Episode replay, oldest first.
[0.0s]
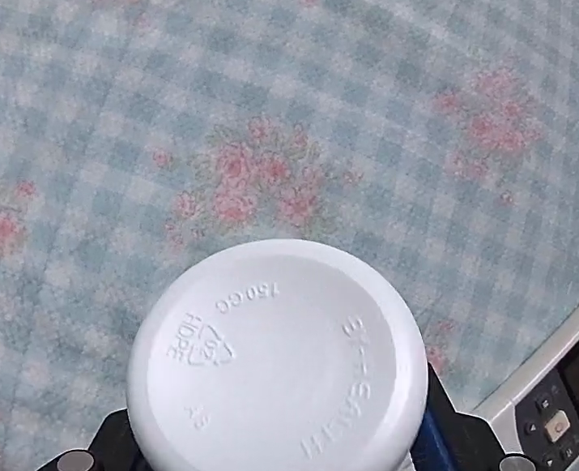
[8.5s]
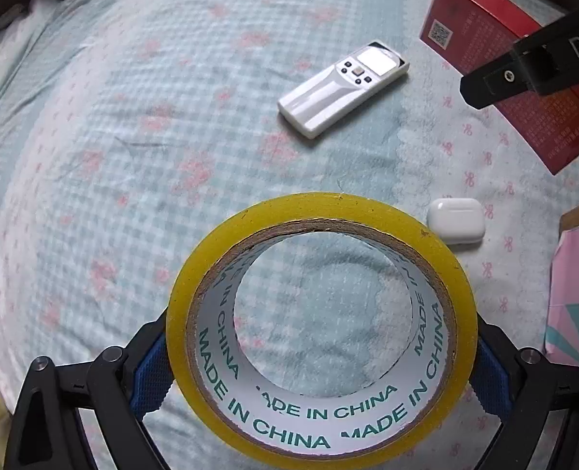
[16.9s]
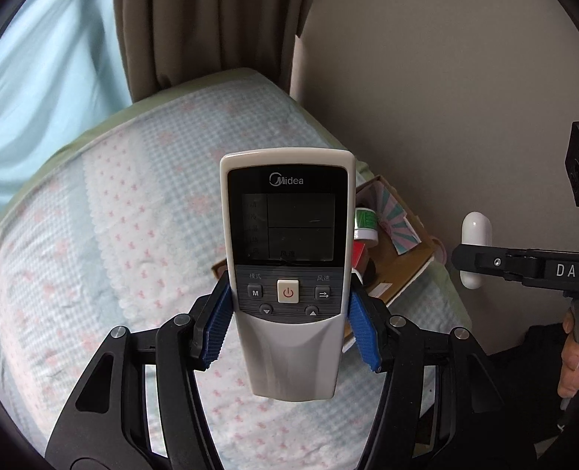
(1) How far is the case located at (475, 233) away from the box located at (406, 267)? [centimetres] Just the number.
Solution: 24.0
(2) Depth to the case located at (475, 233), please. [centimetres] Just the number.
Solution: 12.3
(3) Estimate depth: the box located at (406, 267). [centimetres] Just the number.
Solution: 34.8
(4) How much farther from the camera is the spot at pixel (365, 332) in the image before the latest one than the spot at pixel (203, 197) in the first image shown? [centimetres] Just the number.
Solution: 7.3
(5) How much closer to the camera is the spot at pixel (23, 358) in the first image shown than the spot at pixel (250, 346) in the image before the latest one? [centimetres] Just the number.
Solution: 9.8
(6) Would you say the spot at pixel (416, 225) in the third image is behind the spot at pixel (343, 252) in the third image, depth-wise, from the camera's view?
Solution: Yes.
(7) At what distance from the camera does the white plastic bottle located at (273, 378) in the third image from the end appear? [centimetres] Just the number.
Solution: 7.8
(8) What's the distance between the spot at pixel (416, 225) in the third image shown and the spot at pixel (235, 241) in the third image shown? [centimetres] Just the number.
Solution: 35.3
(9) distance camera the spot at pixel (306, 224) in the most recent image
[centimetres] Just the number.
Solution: 9.1
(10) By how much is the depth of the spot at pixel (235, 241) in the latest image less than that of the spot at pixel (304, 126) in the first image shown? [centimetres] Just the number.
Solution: 8.1
